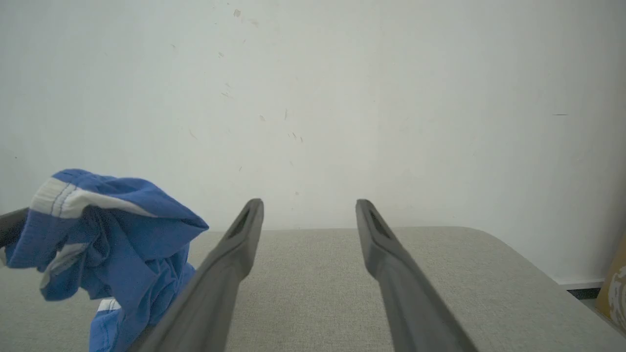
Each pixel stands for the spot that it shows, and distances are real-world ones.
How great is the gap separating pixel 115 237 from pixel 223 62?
0.529m

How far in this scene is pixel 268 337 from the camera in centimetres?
27.9

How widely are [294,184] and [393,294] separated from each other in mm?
612

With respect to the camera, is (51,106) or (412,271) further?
(51,106)

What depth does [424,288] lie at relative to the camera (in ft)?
0.212

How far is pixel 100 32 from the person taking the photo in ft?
1.963

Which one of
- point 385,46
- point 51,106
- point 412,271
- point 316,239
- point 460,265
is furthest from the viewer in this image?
point 51,106

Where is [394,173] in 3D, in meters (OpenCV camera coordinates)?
(0.223, -0.003, 0.644)

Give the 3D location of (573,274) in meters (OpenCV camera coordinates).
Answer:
(0.807, 0.305, 0.693)

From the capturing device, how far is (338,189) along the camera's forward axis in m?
0.671

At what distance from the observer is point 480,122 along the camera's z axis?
586mm

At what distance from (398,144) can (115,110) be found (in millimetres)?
776

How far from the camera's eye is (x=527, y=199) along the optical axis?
634 millimetres

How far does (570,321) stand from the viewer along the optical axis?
28.1 centimetres

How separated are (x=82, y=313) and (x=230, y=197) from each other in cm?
41.2

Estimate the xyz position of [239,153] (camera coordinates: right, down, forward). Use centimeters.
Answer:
(-19.6, -6.0, 66.3)

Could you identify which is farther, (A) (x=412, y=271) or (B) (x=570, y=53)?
(B) (x=570, y=53)

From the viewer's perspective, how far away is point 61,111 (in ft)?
2.197

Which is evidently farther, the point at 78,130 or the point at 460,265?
the point at 78,130

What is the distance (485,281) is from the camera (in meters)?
0.356

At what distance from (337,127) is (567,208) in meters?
0.674

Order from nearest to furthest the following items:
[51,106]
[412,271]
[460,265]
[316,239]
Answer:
[412,271] < [460,265] < [316,239] < [51,106]

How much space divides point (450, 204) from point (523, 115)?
280mm
